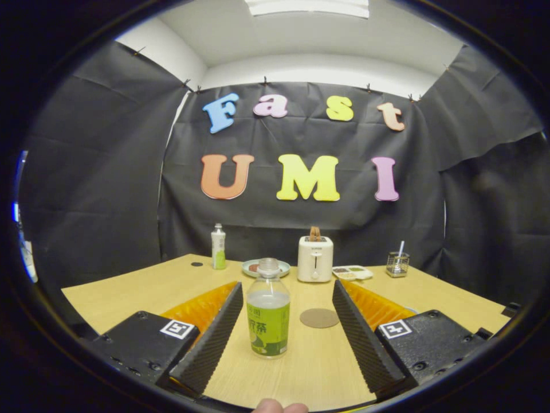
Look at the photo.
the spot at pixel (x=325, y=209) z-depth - 97 centimeters.
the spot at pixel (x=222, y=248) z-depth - 75 centimeters.
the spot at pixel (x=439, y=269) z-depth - 78 centimeters.
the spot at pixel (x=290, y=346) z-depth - 24 centimeters.
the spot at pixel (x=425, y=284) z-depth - 43 centimeters.
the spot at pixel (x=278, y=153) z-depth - 103 centimeters.
